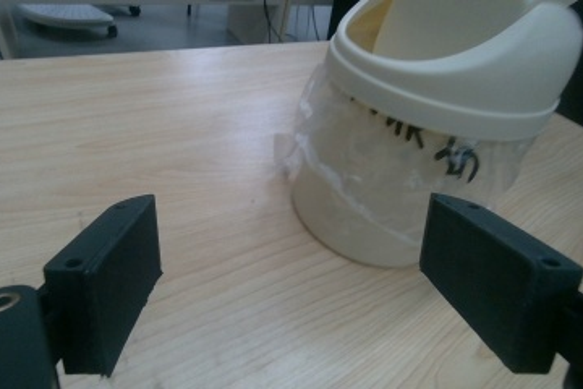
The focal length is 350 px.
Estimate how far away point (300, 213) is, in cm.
28.2
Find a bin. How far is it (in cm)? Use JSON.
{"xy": [429, 138], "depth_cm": 18.0}
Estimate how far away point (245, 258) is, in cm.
25.3
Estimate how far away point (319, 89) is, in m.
0.23
